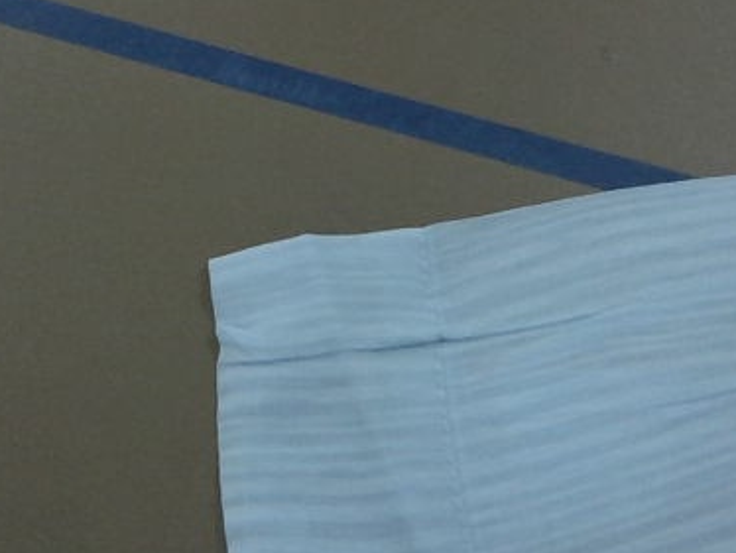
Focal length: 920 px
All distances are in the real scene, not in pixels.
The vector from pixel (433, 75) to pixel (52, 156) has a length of 93 millimetres.
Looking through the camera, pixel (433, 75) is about 224 millimetres away.
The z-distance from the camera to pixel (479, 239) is 209 millimetres.
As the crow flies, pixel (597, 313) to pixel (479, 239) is 30 millimetres.
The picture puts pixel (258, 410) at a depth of 190 millimetres.
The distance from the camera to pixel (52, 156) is 203 millimetres.
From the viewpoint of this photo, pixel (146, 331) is 193 millimetres away.
